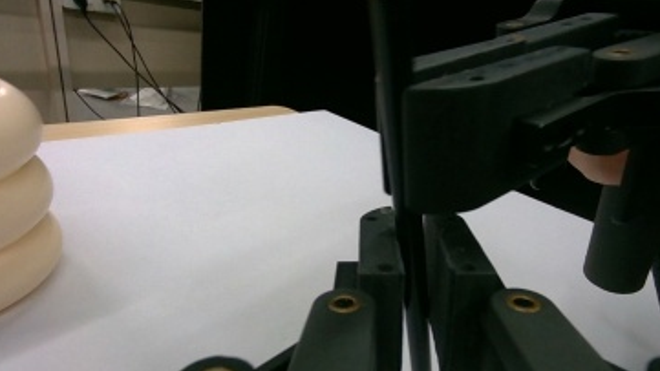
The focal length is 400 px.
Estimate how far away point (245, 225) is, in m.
0.30
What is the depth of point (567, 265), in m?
0.36
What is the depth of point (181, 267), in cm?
24.8
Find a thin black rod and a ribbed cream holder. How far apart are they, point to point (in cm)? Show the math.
Thin black rod: pixel (399, 68), depth ≈ 6.8 cm
Ribbed cream holder: pixel (24, 233), depth ≈ 18.6 cm
Offset across the image ≈ 17.4 cm
Depth offset = 18.6 - 6.8 = 11.8 cm
Distance = √(offset across the image² + depth offset²) = √(17.4² + 11.8²) = 21.0 cm
